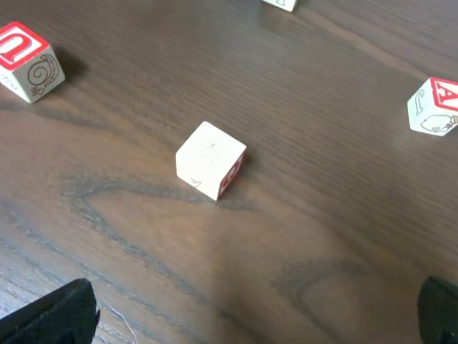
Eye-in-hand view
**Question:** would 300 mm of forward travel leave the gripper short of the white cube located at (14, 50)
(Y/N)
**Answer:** N

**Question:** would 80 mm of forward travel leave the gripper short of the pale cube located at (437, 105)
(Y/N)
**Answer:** Y

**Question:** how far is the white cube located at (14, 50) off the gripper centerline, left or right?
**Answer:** left by 0.141 m

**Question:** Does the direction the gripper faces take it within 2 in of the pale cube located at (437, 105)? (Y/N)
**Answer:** N

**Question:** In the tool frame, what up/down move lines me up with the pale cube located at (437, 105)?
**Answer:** up by 0.023 m

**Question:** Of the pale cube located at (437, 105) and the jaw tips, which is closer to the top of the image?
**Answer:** the pale cube located at (437, 105)

